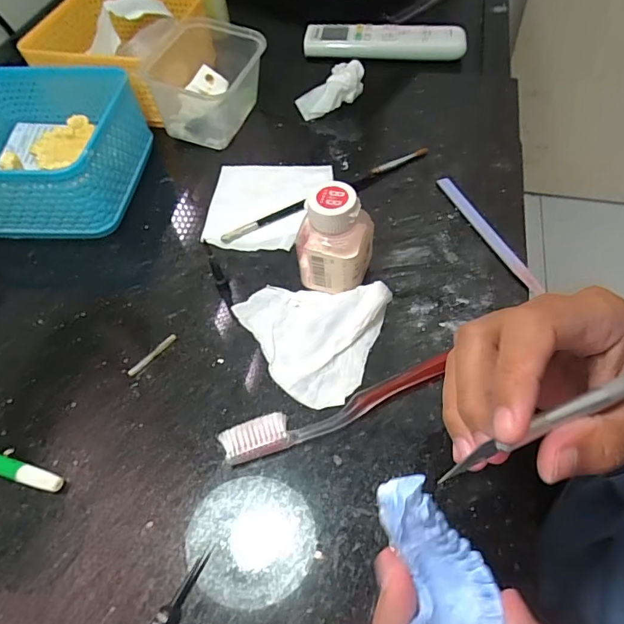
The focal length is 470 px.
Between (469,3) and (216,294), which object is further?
(469,3)

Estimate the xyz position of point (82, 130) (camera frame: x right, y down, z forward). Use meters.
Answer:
(-0.179, -0.142, 0.378)

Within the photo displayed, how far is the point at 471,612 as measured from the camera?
6.48 inches

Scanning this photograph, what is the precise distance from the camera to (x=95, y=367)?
0.303 meters

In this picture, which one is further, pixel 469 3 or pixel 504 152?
pixel 469 3

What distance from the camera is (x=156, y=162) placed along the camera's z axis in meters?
0.421

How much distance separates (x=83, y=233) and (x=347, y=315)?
0.700 feet

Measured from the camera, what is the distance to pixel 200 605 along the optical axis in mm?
224

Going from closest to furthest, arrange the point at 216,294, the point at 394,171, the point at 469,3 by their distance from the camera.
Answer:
the point at 216,294, the point at 394,171, the point at 469,3

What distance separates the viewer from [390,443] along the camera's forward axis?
0.856 feet

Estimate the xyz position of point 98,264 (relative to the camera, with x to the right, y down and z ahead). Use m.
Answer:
(-0.156, -0.035, 0.354)

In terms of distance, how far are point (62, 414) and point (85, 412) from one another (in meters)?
0.013

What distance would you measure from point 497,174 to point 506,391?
0.272m

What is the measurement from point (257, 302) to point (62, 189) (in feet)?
0.503

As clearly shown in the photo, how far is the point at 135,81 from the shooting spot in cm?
39.6

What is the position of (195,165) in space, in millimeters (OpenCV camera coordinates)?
(-101, -128, 417)

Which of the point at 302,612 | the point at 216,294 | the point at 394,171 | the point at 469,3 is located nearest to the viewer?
the point at 302,612

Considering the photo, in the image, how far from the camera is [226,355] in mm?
300

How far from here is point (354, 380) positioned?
0.282 meters

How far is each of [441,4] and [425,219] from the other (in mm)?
398

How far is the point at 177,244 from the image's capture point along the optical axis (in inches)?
13.93

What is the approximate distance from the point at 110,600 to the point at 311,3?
0.669 meters
